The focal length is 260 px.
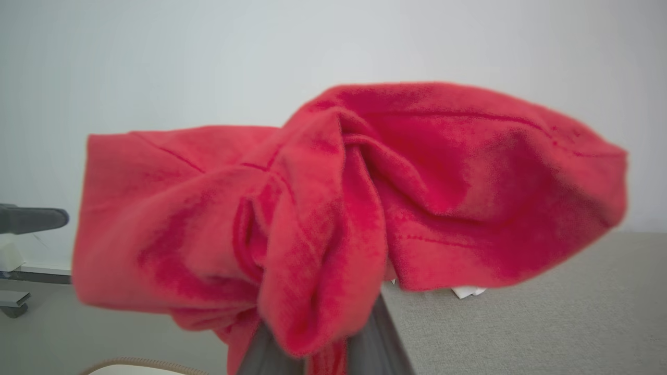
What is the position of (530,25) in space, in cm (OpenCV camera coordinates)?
(39.8, -36.2, 47.6)

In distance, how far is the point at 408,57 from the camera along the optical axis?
516 millimetres

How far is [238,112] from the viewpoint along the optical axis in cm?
57.5

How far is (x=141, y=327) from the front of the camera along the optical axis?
27.50 inches

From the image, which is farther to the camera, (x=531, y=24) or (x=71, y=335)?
(x=71, y=335)

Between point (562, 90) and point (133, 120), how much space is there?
0.971 m

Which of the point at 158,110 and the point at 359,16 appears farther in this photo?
the point at 158,110

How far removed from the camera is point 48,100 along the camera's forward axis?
574 mm

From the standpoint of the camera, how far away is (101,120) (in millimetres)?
591

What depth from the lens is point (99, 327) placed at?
685mm

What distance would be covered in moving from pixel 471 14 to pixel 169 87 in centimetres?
65.1

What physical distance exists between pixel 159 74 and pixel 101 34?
0.143 metres

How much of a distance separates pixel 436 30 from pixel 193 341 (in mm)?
922

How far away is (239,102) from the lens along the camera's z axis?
22.30 inches

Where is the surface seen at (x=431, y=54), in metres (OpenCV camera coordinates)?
(0.206, -0.315, 0.510)

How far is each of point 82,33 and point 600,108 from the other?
1.148 meters

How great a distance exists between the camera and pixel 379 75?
1.746ft

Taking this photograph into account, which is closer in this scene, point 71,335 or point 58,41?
point 58,41

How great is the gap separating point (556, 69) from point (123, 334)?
123.5cm

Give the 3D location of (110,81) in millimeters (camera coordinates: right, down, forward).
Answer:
(-499, -287, 555)

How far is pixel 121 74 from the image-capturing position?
54.9cm
